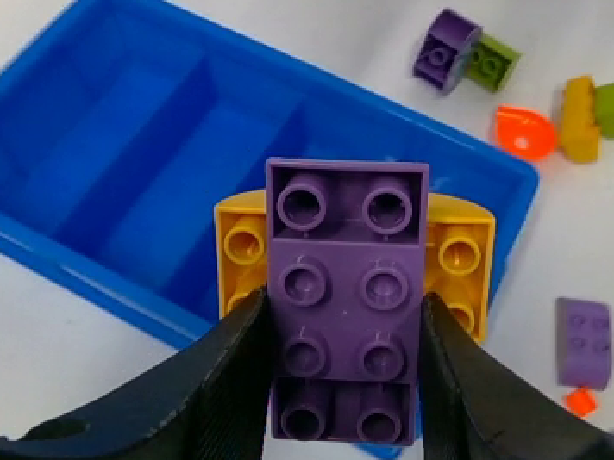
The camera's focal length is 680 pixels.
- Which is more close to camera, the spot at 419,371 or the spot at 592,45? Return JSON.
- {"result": "spot at 419,371"}
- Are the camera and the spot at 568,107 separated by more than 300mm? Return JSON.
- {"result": true}
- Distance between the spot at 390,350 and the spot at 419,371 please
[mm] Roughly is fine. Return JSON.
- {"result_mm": 10}
